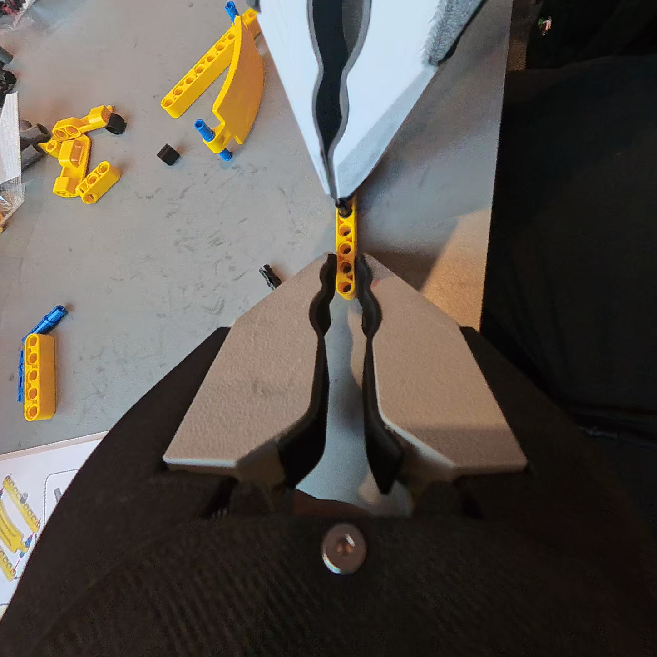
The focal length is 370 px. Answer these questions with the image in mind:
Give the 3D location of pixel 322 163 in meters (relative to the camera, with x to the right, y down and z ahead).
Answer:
(-0.002, -0.062, 0.131)

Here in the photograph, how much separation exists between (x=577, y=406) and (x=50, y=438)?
28.6 centimetres

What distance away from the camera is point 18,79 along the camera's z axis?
227mm

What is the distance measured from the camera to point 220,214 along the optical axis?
17.4 cm

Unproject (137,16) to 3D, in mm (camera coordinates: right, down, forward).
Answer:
(-115, -189, 210)

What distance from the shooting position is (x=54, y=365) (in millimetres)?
185

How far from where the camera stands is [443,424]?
0.236ft

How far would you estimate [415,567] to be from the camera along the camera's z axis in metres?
0.05

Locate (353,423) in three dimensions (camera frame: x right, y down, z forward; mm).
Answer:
(10, 35, 144)

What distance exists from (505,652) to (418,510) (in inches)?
0.73

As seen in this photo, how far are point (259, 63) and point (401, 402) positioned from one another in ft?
0.60

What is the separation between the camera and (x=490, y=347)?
88 millimetres

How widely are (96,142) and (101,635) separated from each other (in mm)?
232

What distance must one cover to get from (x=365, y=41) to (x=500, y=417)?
101 millimetres

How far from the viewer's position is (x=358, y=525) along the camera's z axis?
55mm

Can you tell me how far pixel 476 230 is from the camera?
14.2 cm

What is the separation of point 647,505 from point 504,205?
0.624ft

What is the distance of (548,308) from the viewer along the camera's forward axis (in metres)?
0.23
